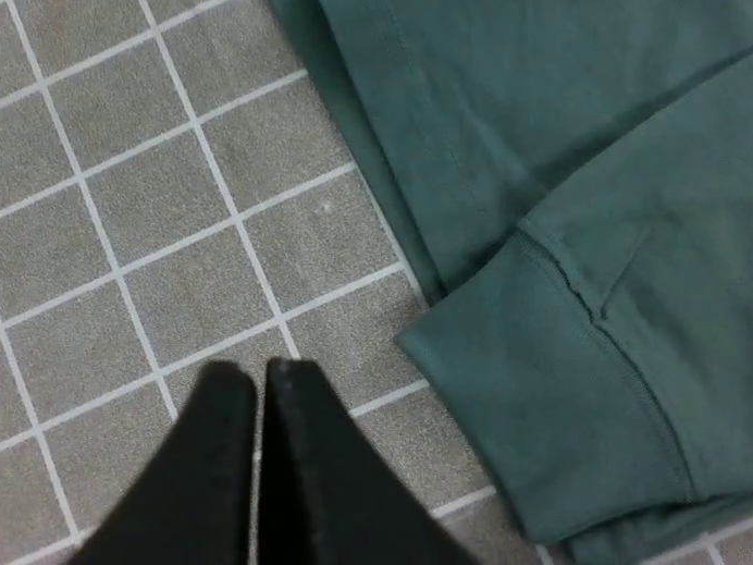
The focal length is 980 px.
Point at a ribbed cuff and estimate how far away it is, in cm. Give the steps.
Pixel: (529, 372)
Opposite edges: (468, 283), (623, 515)
Apparent size = sqrt((623 - 468)^2 + (515 - 283)^2) = 279 px
Actual size ≈ 8.6 cm
Distance from the camera = focal length * actual size / apparent size = 980 * 8.6 / 279 = 30.2 cm
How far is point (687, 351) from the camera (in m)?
0.319
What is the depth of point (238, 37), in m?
0.364
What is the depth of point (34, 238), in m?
0.363
